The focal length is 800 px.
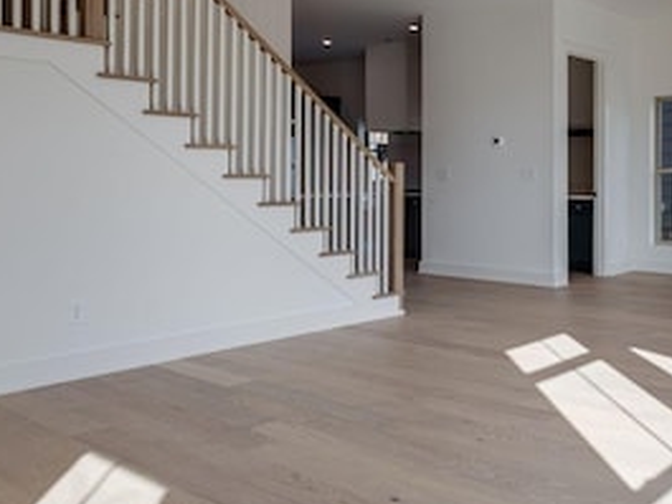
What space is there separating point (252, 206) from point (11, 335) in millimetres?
1597

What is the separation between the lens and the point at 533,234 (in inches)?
310

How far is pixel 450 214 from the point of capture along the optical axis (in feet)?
28.6

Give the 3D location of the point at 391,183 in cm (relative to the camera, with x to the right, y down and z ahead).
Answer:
(46, -53, 626)

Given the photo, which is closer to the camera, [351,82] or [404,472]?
[404,472]

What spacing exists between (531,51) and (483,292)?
2480 mm

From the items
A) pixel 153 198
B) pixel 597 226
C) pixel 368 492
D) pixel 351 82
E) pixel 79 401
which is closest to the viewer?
pixel 368 492

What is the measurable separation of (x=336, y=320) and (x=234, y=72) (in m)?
1.85

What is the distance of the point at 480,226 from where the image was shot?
8409 mm

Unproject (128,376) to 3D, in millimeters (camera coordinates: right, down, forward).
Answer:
(-1074, 665, 4653)

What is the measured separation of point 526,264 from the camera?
7942 millimetres

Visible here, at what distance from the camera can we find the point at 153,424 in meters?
3.71

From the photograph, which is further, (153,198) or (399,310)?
(399,310)

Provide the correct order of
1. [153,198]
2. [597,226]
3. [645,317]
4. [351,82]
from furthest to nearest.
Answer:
[351,82]
[597,226]
[645,317]
[153,198]

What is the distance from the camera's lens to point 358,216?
613 cm

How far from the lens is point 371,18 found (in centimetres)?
943

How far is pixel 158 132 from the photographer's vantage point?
4.89 meters

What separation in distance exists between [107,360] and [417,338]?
1.88 meters

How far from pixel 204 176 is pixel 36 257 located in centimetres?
108

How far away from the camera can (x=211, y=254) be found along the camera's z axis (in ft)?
17.2

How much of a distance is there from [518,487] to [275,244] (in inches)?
123

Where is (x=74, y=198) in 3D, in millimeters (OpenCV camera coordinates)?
(-1333, -288, 4598)

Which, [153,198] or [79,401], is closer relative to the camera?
[79,401]
